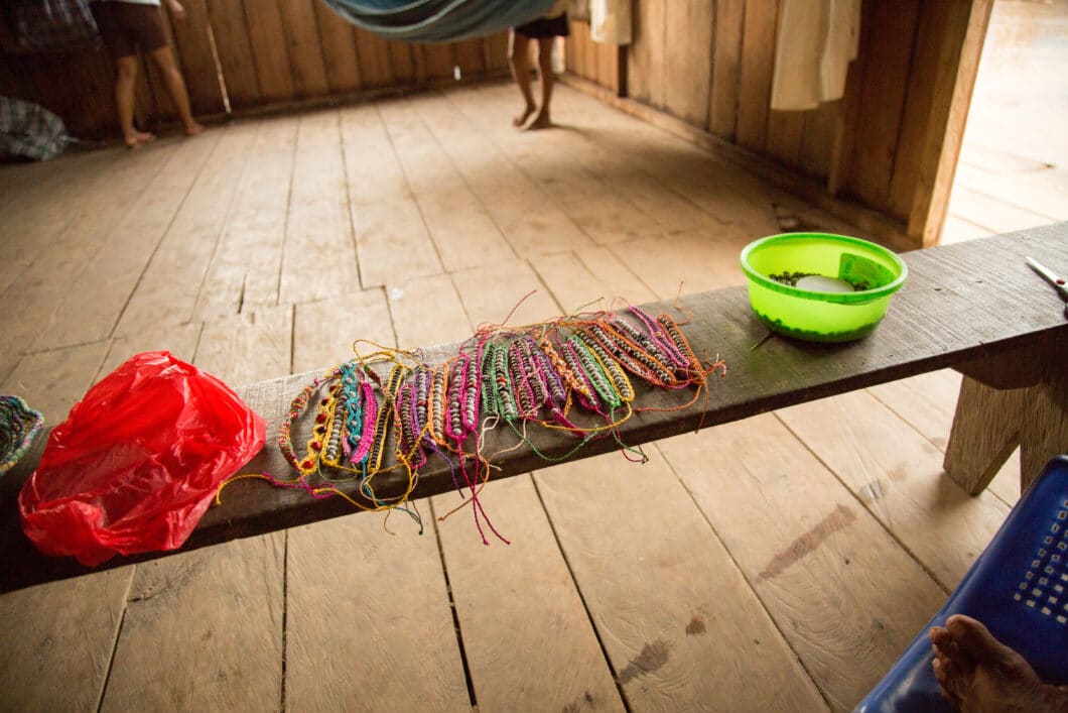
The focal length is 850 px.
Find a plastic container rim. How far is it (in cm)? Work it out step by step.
Position in the image: (824, 295)
Edges: (742, 261), (906, 276)
Span in the image = √((906 - 742)² + (276 - 261)²) = 165 px
Actual span ≈ 20.1 cm
Distance from the camera = focal length × actual span / span in the image = 850 × 20.1 / 165 = 103.5 cm
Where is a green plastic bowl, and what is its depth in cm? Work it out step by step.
Position in the image: (816, 304)
Edges: (746, 276), (897, 288)
Span in the image = √((897 - 746)² + (288 - 276)²) = 151 px
Actual span ≈ 19.9 cm
Distance from the camera = focal length × actual span / span in the image = 850 × 19.9 / 151 = 112.0 cm
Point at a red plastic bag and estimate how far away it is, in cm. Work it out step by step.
Position in the image: (138, 461)
Edges: (33, 540), (230, 390)
Span in the image = √((230 - 33)² + (540 - 390)²) = 248 px
Actual span ≈ 27.3 cm
Distance from the camera = focal length × actual span / span in the image = 850 × 27.3 / 248 = 93.6 cm
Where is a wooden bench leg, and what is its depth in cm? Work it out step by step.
Position in the image: (982, 433)
Edges: (963, 488), (997, 389)
Span in the image = √((997 - 963)² + (488 - 389)²) = 105 px
Actual span ≈ 15.8 cm
Distance from the camera = focal length × actual span / span in the image = 850 × 15.8 / 105 = 127.9 cm
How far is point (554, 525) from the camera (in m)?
1.324
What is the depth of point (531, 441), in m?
0.969
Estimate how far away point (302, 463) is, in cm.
94.7
